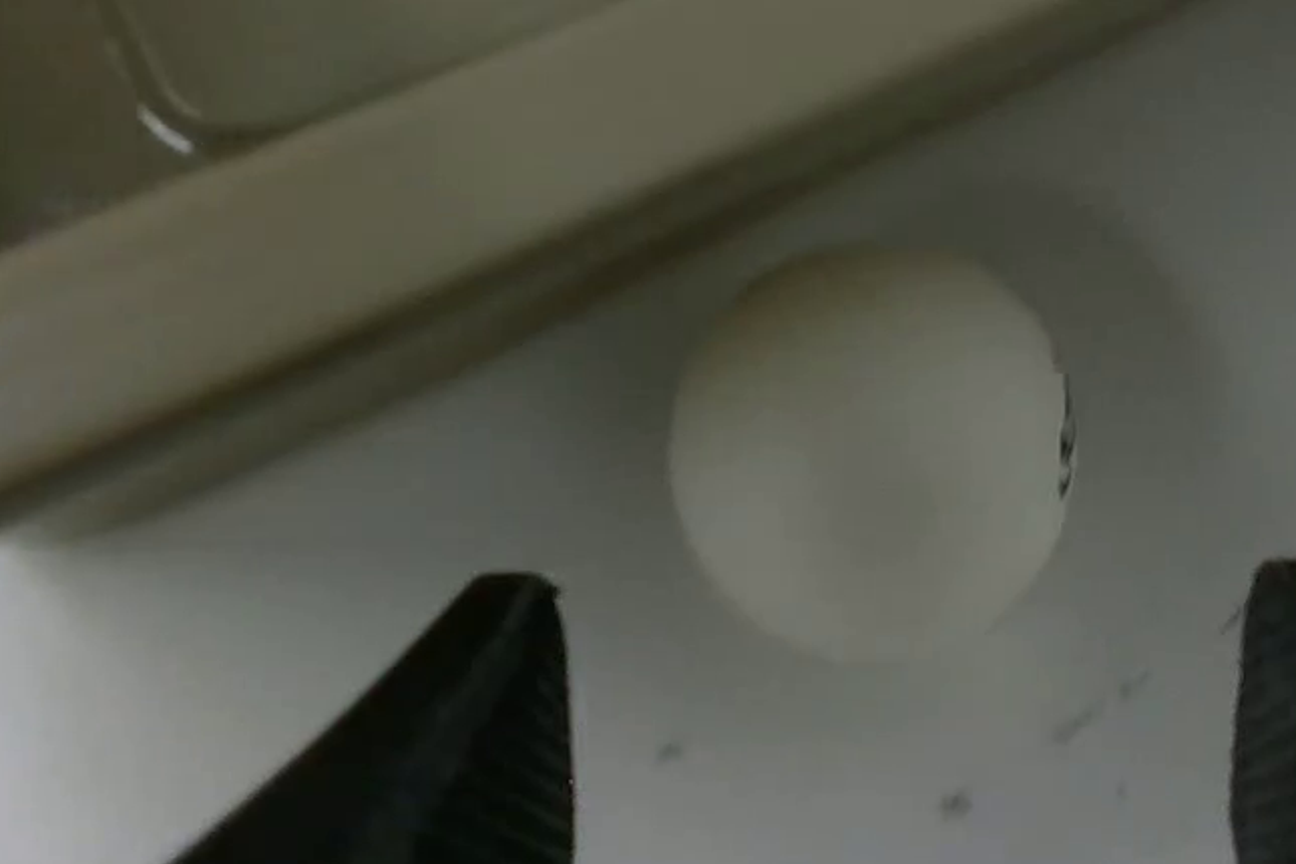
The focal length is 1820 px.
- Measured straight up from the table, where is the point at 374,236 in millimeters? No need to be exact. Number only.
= 91
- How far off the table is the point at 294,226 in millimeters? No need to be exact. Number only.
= 90
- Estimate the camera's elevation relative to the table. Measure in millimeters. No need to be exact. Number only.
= 194
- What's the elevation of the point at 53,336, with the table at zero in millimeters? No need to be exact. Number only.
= 91
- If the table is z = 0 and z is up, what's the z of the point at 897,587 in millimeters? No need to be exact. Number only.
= 29
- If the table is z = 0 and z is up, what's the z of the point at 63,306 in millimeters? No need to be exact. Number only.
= 91
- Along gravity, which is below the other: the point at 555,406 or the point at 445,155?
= point at 555,406
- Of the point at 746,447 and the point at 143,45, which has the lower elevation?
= point at 143,45
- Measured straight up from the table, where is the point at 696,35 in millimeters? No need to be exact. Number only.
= 91
